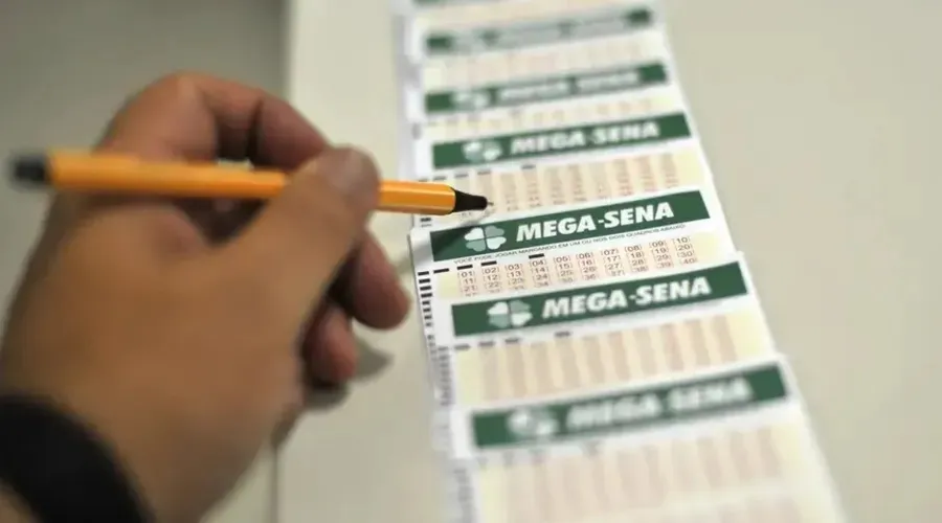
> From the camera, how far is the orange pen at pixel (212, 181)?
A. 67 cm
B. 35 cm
B.
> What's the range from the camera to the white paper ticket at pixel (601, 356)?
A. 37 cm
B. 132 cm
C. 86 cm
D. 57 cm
A.
